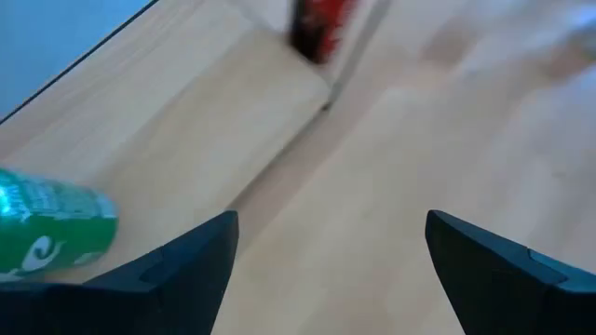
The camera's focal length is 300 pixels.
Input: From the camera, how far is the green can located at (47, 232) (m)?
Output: 0.172m
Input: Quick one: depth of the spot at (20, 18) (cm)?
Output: 33.1cm
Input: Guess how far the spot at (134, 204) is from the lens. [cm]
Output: 26.6cm
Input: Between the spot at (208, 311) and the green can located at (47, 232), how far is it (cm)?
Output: 15.0cm
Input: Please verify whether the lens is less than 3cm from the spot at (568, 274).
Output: Nope
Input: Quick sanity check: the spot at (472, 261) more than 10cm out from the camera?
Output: Nope
